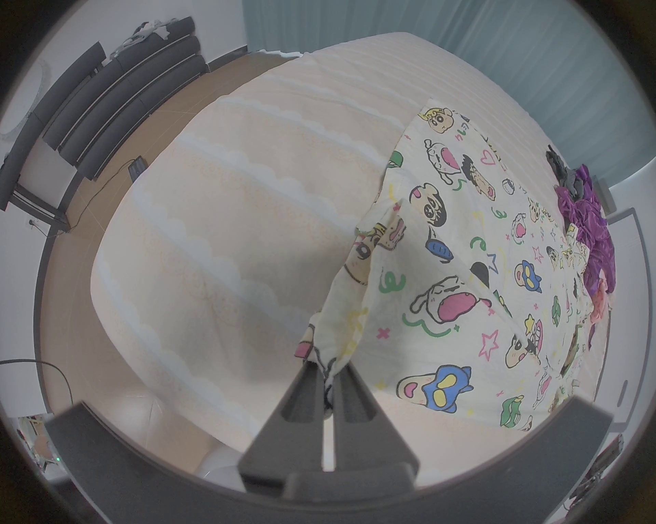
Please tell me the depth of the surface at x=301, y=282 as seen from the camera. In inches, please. 4.7 in
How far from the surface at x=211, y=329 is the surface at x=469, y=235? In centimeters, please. 22.7 cm
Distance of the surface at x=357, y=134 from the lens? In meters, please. 0.159 m
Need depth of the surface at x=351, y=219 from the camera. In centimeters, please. 13.4 cm
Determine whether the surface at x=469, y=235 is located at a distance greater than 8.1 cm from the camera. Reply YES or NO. YES
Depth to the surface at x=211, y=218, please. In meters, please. 0.123 m
